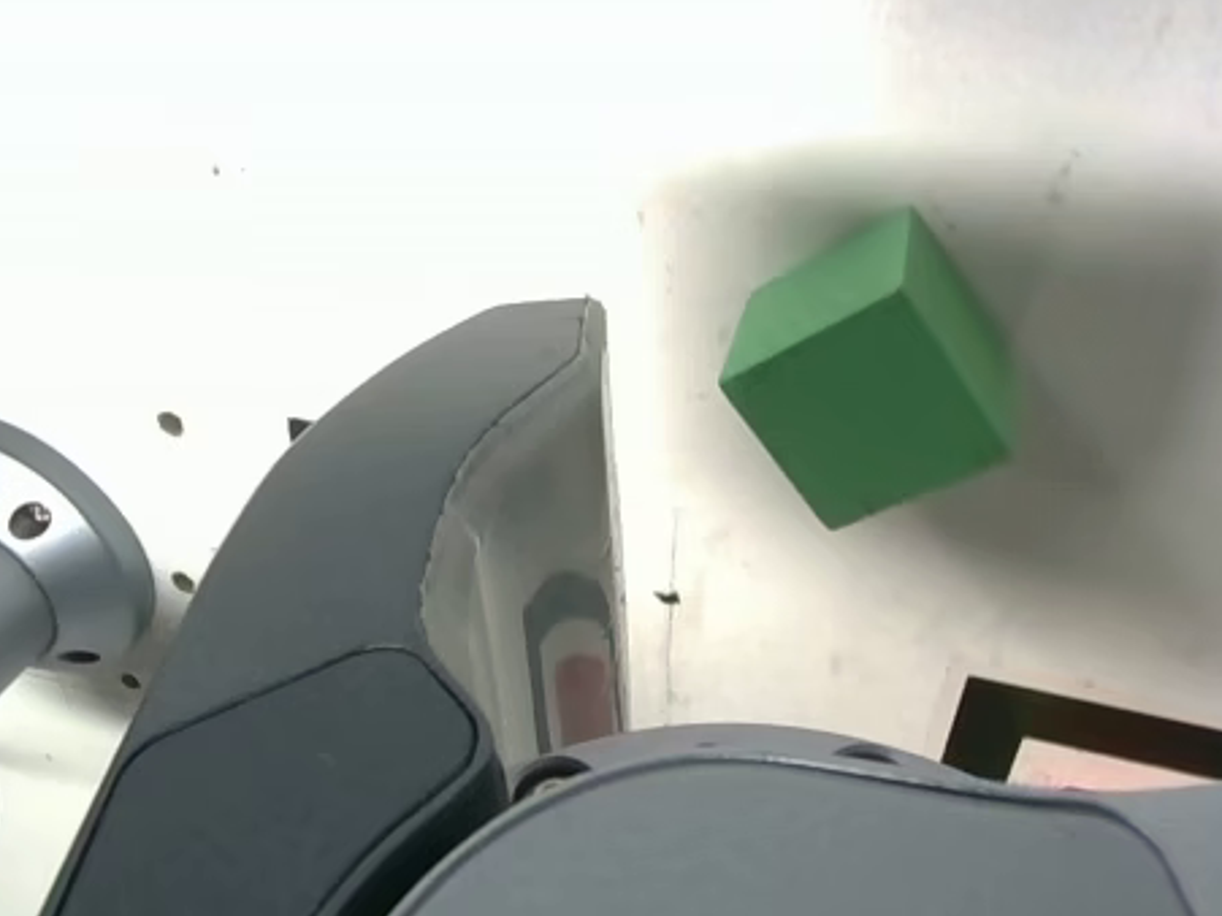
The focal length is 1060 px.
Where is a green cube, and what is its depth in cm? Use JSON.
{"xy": [865, 372], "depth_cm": 19.1}
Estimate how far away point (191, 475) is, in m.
0.319
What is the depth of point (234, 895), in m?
0.061
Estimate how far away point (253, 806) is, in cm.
6.6
